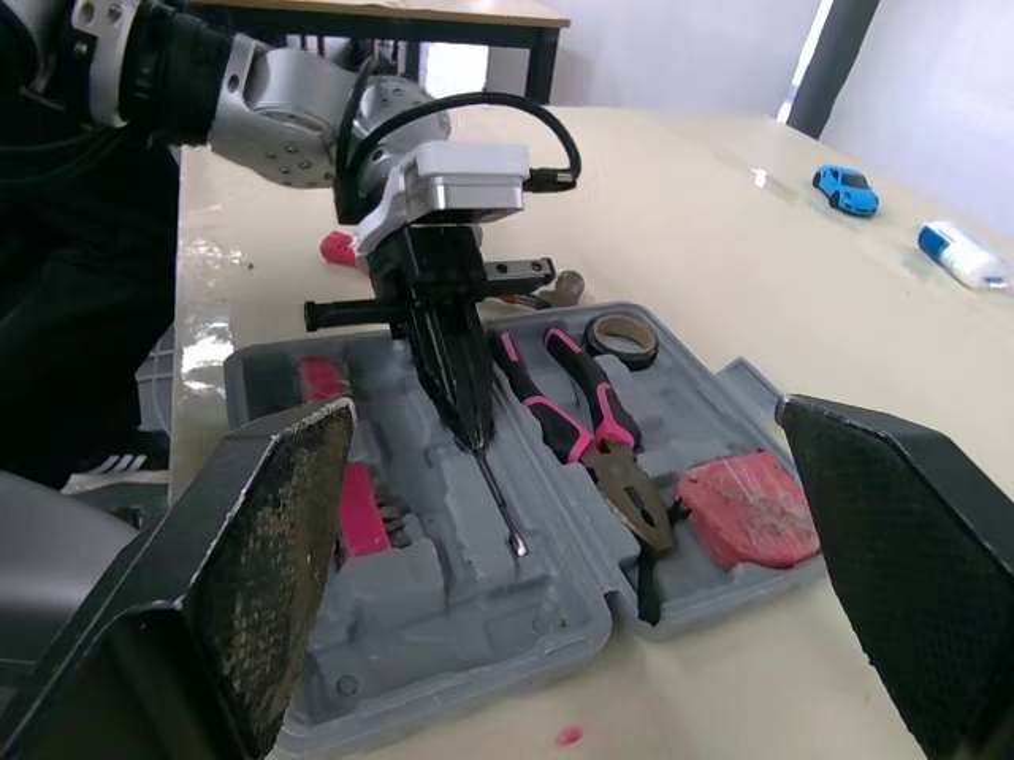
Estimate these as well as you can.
The tape roll near [617, 338] is approximately 4.1 cm in width.
The range from the camera to the tape roll near [617, 338] is 35.3 cm.
The scene depth at the black handle near [341, 309] is 28.9 cm.
